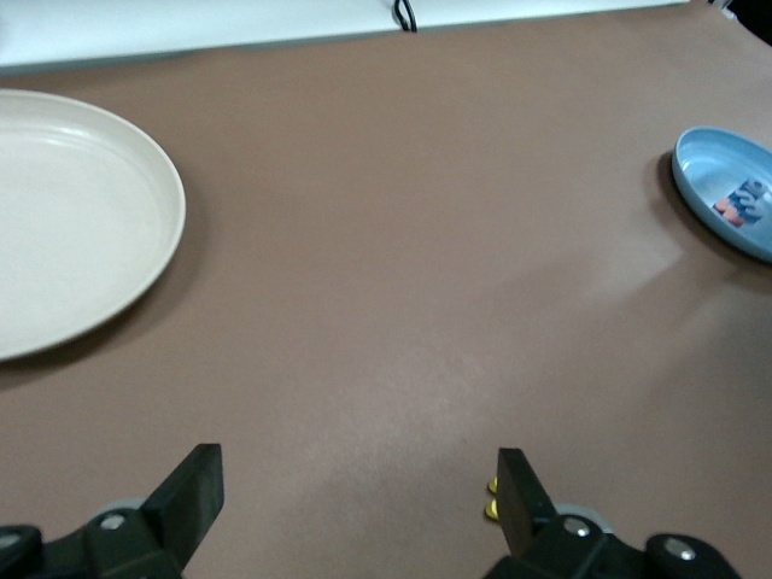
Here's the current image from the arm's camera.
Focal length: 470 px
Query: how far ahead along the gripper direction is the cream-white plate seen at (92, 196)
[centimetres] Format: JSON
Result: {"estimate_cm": 15.2}
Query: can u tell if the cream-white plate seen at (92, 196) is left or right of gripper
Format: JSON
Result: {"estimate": "left"}
